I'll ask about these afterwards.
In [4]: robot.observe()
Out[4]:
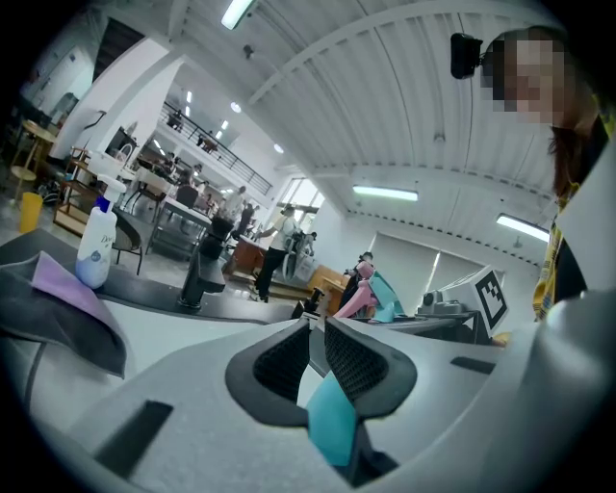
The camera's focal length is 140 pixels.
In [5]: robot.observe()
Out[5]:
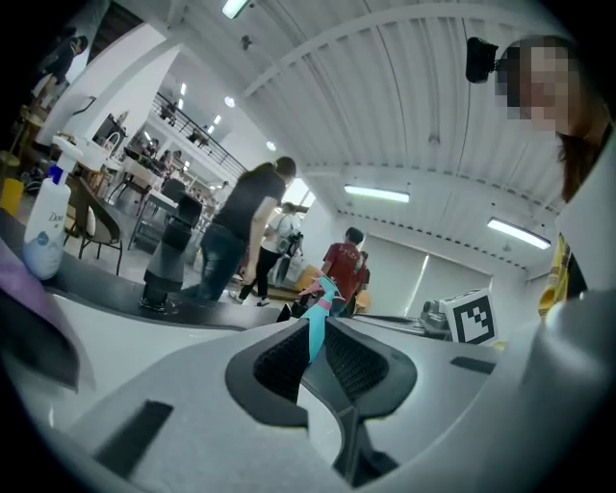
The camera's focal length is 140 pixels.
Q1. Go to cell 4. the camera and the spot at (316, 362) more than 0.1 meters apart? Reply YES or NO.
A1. YES

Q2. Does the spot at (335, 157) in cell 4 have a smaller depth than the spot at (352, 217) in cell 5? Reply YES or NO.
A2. YES

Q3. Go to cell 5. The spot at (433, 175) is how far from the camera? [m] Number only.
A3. 1.58

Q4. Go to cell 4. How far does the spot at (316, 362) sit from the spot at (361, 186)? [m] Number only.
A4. 2.71

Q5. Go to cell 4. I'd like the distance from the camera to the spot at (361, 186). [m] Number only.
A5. 2.46

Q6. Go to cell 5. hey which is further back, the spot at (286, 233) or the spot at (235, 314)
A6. spot at (286, 233)

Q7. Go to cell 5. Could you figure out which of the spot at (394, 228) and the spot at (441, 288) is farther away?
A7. spot at (394, 228)

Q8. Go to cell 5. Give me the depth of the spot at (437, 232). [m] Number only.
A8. 2.71

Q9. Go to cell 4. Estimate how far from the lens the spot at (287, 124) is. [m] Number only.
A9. 2.15

